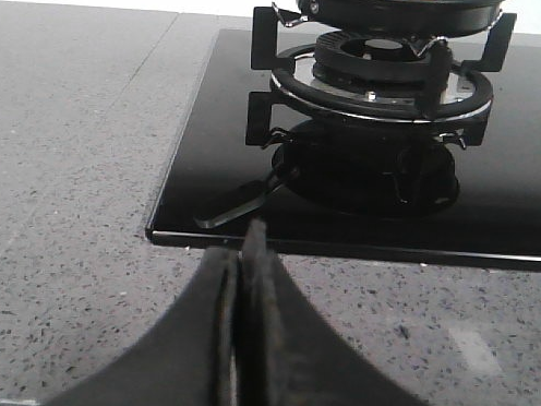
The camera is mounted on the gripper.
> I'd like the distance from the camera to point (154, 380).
Around 6.7 centimeters.
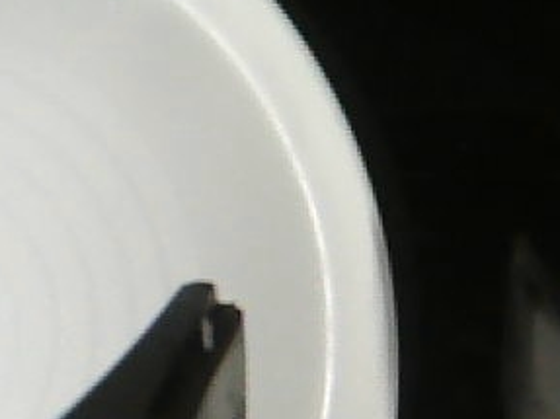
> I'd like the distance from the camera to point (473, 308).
Around 16.5 centimeters.
